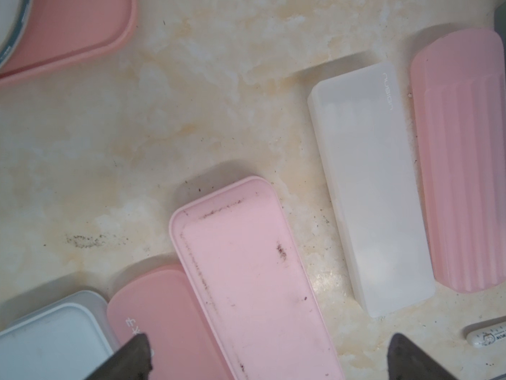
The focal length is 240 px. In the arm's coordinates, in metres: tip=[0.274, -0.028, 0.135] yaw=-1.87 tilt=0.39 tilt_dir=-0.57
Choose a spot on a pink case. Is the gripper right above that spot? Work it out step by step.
Pink case: pixel (457, 68)
Spot straight below the gripper: (247, 257)
Error right in the image ~ 0.183 m
Error up in the image ~ 0.146 m
Image right, in the arm's axes = (cos(yaw), sin(yaw)) = (cos(-1.87), sin(-1.87)) = (-0.295, -0.956)
Image up, in the arm's axes = (-sin(yaw), cos(yaw)) = (0.956, -0.295)
Move = error right * image right + error up * image up = 0.183 * (-0.295, -0.956) + 0.146 * (0.956, -0.295) = (0.086, -0.218) m
Goal = tip + move = (0.274, -0.028) + (0.086, -0.218) = (0.360, -0.246) m
Length of the move = sqrt(0.086**2 + (-0.218)**2) = 0.234 m
Lined up (within 0.02 m)? 0.234 >= 0.02, so no
